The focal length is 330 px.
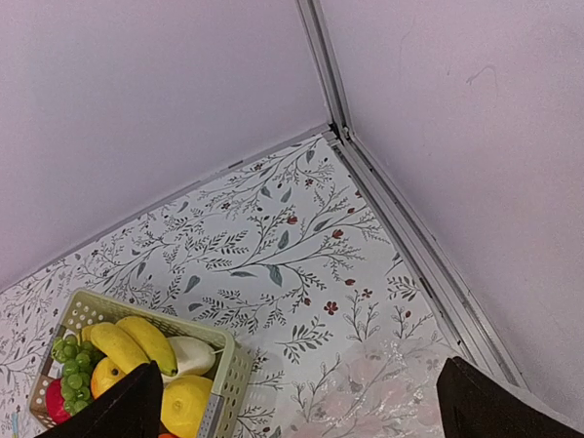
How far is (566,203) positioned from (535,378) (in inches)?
8.07

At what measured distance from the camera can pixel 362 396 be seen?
1.010ft

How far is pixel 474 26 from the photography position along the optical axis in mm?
171

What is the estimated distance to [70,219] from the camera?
1.924 feet

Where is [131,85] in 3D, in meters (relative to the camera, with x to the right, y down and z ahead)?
(-0.258, -0.212, 0.460)

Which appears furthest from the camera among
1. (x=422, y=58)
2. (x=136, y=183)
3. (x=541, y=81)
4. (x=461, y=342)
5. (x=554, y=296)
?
(x=136, y=183)

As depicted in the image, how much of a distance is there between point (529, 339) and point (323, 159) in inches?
15.95

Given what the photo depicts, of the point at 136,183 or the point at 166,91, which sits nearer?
the point at 166,91

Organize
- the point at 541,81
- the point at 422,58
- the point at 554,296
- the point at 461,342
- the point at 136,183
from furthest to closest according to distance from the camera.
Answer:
the point at 136,183
the point at 461,342
the point at 422,58
the point at 554,296
the point at 541,81

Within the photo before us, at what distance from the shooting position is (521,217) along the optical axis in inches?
8.49

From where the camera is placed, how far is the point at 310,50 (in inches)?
20.10

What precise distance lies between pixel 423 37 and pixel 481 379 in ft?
0.86

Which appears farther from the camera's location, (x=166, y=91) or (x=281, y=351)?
(x=166, y=91)

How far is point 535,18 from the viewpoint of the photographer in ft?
0.39

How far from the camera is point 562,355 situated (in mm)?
201

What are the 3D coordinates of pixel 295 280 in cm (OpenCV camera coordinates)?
(0.5, 7.8, 41.9)

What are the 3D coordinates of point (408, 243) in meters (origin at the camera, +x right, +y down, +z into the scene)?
(0.150, 0.032, 0.413)

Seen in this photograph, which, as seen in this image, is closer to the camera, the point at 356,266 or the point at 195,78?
the point at 356,266

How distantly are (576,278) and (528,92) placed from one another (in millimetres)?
130

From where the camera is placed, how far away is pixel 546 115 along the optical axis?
0.15 meters

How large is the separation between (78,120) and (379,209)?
50.7 centimetres

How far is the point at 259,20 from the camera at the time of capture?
454mm

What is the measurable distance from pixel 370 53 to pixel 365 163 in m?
0.20
